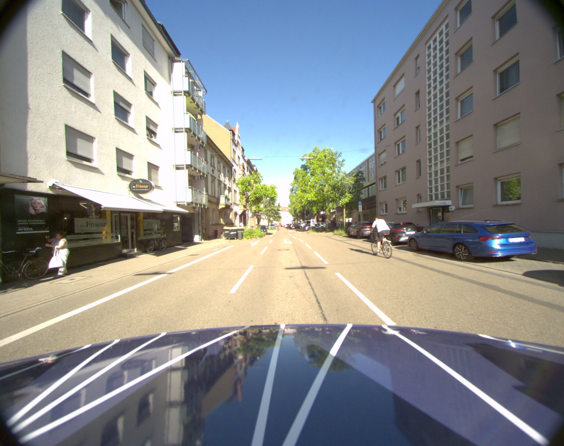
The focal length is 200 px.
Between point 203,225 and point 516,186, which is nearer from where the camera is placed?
point 516,186

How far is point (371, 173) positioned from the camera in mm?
75011

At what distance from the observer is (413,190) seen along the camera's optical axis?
16687 millimetres

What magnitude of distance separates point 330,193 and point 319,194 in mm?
9159

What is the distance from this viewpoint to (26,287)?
6.00 m

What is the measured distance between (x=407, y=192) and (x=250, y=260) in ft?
51.3

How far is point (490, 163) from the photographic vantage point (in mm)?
10388

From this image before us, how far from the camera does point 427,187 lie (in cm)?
1505

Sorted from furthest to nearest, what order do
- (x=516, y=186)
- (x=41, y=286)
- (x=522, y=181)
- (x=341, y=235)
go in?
(x=341, y=235)
(x=516, y=186)
(x=522, y=181)
(x=41, y=286)

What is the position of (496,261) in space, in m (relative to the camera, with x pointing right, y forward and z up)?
(8.05, 7.49, -1.37)

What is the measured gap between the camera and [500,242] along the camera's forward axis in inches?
250

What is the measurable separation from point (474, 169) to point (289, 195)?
62.2 meters

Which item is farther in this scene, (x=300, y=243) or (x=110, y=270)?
(x=300, y=243)

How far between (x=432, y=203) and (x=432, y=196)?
2.37 meters

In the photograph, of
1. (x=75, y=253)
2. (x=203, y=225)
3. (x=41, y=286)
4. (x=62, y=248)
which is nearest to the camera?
(x=41, y=286)

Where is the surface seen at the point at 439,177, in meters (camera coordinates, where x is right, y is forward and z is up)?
(11.03, 13.96, 3.35)

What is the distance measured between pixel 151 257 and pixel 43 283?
4744 mm

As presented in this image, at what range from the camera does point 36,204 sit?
6571mm

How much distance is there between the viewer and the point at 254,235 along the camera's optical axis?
22.8 metres

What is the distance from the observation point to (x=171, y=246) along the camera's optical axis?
1431cm

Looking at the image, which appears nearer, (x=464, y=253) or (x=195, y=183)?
(x=464, y=253)

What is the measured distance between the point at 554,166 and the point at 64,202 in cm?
1911

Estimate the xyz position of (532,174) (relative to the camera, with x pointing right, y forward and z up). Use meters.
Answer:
(10.89, 8.63, 2.22)
